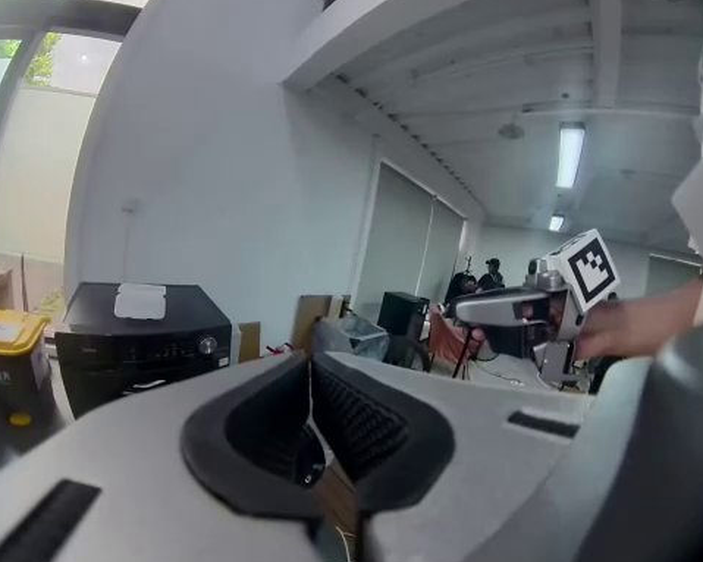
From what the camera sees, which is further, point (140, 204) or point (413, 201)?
point (413, 201)

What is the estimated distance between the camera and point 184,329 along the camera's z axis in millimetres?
601

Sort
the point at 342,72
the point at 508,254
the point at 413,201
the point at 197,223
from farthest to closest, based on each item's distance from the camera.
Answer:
the point at 508,254, the point at 413,201, the point at 342,72, the point at 197,223

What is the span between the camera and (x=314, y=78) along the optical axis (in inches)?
47.33

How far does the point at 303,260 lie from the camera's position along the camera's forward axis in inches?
73.03

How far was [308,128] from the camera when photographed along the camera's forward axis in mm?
1544

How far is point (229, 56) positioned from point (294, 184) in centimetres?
110.1

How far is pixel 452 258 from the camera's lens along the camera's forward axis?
16.511ft

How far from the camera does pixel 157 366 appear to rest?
542 mm

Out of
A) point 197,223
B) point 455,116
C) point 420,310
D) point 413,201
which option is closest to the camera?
point 197,223

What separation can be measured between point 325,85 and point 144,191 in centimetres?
164.5

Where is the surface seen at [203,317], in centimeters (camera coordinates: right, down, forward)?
(-54.4, 15.5, 71.7)

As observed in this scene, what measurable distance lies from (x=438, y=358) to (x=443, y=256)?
2248 millimetres

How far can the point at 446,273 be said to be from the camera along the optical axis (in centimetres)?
490.7

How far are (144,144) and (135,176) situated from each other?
20.5 cm

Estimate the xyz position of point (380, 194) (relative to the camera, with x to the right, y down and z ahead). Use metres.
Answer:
(0.383, -1.052, 2.602)

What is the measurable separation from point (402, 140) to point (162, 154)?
8.274 feet

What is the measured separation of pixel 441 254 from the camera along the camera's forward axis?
4432 mm

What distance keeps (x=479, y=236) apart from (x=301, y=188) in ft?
18.266

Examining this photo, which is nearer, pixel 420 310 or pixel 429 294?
pixel 420 310

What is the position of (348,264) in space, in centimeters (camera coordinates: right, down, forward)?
(-2.8, -16.5, 229.3)

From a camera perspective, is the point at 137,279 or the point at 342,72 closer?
the point at 137,279

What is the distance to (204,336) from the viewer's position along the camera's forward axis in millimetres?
665
